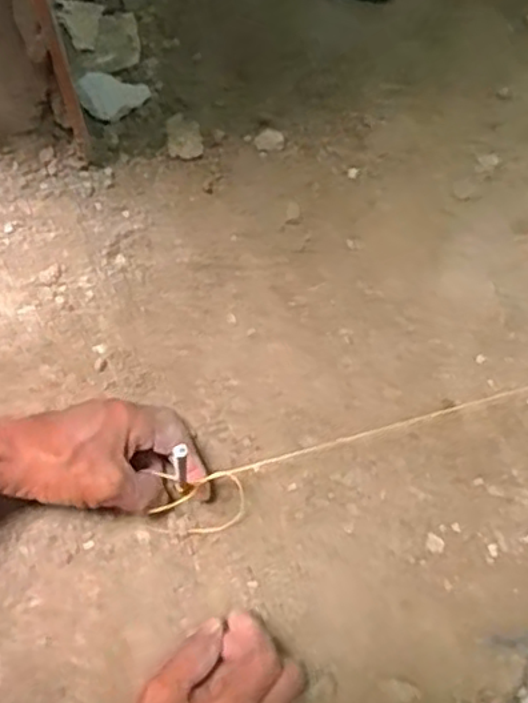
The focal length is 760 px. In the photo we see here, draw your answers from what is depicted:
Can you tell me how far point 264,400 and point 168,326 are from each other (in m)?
0.098

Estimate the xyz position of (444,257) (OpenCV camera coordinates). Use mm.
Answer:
(149, -80, 650)

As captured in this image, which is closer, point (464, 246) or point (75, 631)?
point (75, 631)

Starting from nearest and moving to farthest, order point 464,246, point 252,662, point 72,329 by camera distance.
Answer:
point 252,662
point 72,329
point 464,246

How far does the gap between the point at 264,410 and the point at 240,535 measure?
3.79 inches

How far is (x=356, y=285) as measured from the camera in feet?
2.104

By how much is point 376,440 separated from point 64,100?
0.364 meters

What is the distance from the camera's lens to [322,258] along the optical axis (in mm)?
650

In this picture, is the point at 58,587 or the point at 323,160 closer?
the point at 58,587

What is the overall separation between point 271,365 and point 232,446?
0.073 meters

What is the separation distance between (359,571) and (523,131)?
408mm

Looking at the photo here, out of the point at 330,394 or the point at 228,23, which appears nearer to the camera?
the point at 330,394

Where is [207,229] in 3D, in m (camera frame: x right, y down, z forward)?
(-0.049, -0.106, 0.650)

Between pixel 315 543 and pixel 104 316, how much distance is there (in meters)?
0.236

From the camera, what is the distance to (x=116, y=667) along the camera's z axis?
0.526 meters

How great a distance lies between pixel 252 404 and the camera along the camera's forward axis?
60.8 cm

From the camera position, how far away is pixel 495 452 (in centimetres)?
61.1

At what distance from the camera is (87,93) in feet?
2.097

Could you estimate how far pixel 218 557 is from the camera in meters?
0.569

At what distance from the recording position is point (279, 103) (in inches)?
26.93

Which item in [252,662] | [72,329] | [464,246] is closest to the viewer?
[252,662]

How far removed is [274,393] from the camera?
613 mm

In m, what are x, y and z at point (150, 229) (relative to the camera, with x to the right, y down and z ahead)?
(-0.098, -0.105, 0.644)
